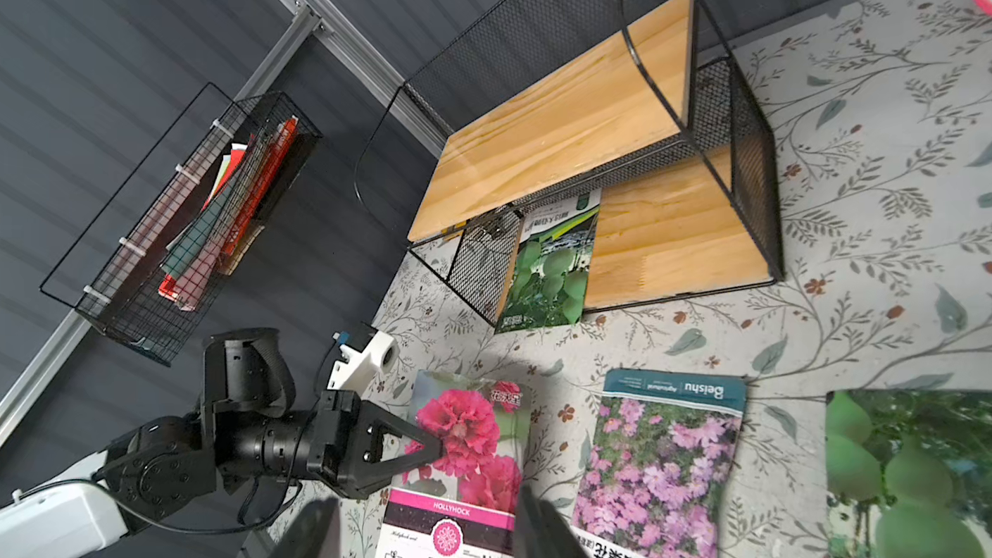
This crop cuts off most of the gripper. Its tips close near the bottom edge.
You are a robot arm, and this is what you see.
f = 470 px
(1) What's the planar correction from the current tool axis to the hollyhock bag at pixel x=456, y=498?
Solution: Right 18 mm, then down 252 mm.
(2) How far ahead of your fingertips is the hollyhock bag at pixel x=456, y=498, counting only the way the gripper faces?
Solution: 201 mm.
